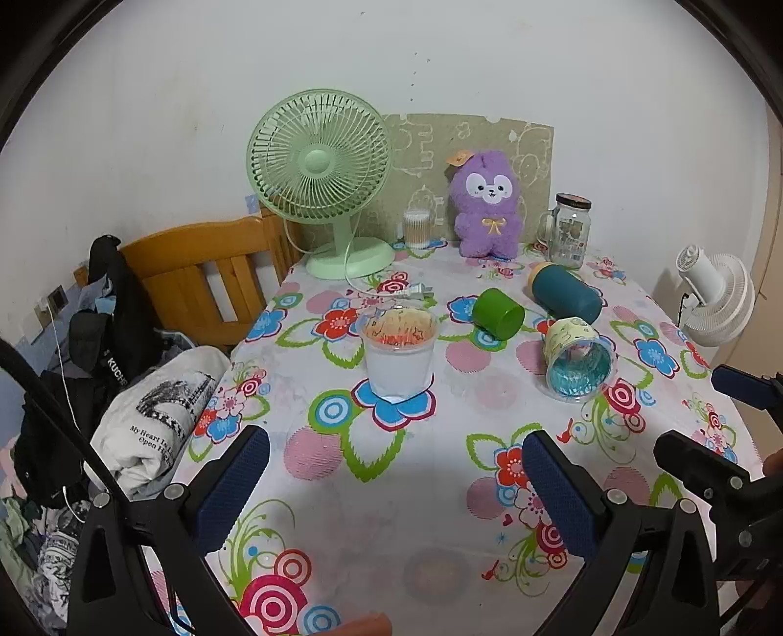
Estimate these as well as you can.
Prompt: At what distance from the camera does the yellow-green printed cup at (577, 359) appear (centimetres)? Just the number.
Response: 31.4

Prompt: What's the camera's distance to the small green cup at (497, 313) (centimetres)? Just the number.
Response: 33.9

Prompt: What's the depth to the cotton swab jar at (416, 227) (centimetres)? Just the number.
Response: 58.3

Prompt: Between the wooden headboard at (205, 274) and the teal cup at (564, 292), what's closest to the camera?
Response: teal cup

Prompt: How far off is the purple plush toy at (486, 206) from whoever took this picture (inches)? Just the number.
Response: 19.7

